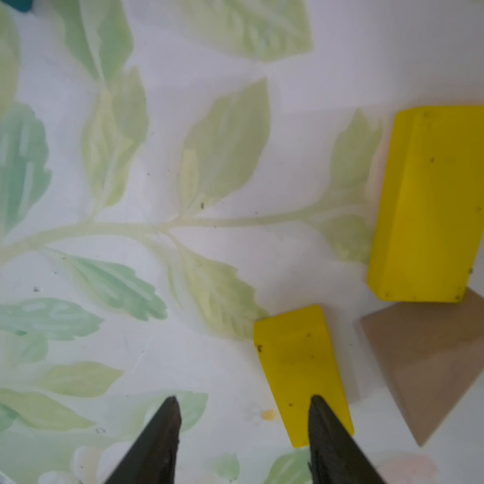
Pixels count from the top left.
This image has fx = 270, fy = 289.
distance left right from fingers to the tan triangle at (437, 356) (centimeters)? 6.6 centimeters right
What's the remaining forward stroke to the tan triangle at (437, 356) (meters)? 0.006 meters
